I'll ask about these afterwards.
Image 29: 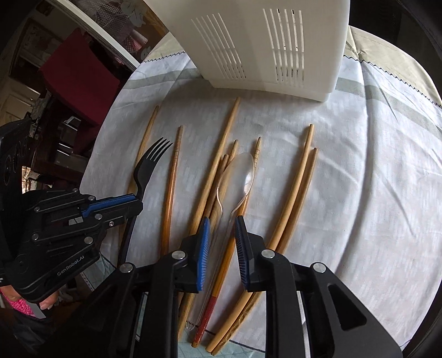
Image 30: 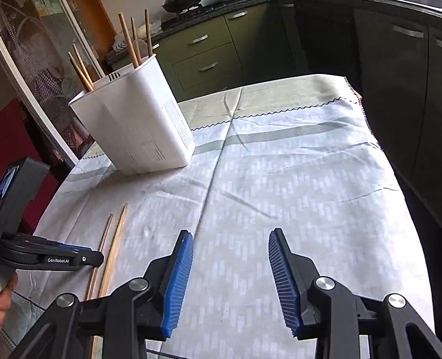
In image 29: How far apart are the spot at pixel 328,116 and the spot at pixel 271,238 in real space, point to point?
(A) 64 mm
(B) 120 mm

(B) 120 mm

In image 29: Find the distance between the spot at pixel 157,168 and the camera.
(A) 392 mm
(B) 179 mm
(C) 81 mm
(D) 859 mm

(B) 179 mm

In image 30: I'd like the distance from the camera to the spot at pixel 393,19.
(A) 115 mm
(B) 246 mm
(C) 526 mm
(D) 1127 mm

(C) 526 mm

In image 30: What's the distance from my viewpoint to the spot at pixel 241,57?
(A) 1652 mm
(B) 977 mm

(A) 1652 mm

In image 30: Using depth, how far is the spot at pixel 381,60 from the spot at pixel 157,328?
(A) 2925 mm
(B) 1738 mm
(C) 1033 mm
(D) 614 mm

(C) 1033 mm

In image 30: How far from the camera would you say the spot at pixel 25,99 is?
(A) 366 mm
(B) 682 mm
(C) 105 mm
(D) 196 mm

(B) 682 mm

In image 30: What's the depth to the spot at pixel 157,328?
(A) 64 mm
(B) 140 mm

(A) 64 mm

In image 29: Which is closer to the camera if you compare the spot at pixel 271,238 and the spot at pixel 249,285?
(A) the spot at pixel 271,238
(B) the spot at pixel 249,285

(B) the spot at pixel 249,285

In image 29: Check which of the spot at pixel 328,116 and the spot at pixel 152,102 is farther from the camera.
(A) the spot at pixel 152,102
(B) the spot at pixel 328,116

(A) the spot at pixel 152,102

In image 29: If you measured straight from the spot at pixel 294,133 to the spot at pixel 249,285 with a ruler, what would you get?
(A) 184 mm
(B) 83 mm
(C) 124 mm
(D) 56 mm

(C) 124 mm

